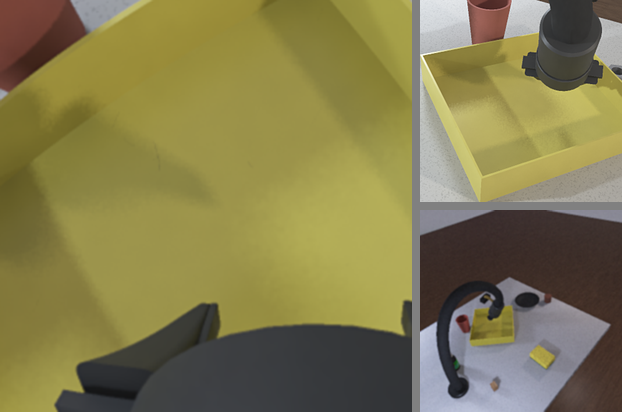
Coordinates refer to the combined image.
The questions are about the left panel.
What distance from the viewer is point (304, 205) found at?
16.3 cm

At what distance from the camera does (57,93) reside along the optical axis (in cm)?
15.6

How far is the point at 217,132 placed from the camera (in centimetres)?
17.3

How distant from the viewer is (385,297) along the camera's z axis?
15.3 cm

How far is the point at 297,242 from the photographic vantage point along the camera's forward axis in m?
0.162
